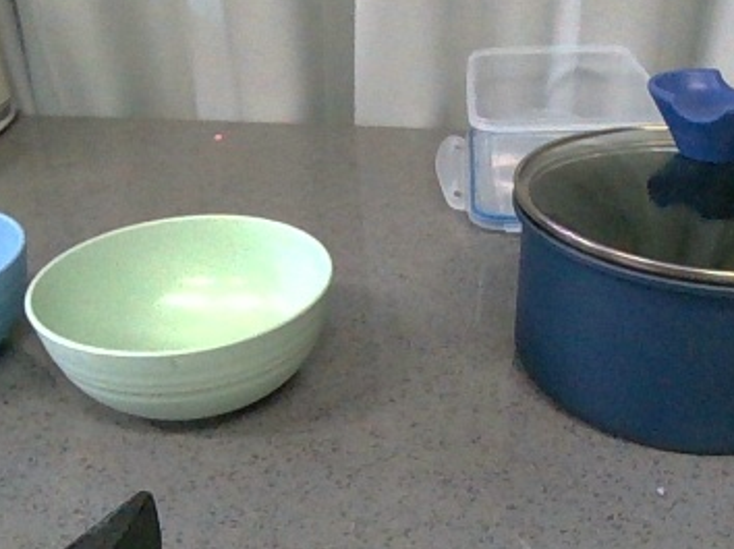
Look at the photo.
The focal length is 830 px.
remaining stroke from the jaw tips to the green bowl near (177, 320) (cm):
29
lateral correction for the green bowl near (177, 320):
left
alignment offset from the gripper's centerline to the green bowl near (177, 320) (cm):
13 to the left and 14 down
